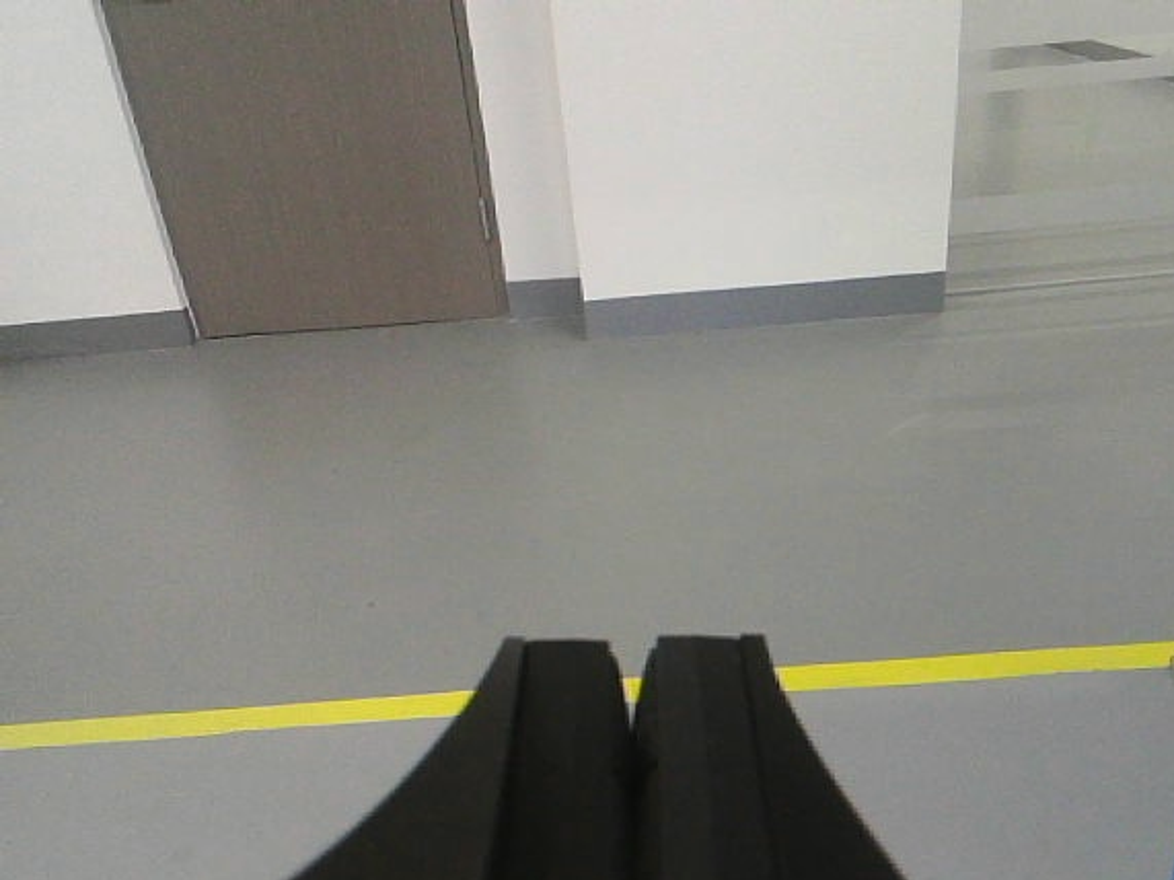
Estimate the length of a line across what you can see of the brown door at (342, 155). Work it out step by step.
Real size ≈ 87.2 cm
Endpoints: (151, 170), (483, 145)
Size in the image = sqrt((483 - 151)^2 + (170 - 145)^2) = 333 px
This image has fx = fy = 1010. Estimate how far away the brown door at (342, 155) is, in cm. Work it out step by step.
Distance from the camera = focal length * real size / size in the image = 1010 * 87.2 / 333 = 264.5 cm
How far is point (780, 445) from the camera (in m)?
2.042
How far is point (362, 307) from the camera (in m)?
2.872
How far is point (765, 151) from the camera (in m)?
2.481
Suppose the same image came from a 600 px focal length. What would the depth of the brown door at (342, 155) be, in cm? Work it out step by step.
Distance from the camera = focal length * real size / size in the image = 600 * 87.2 / 333 = 157.1 cm
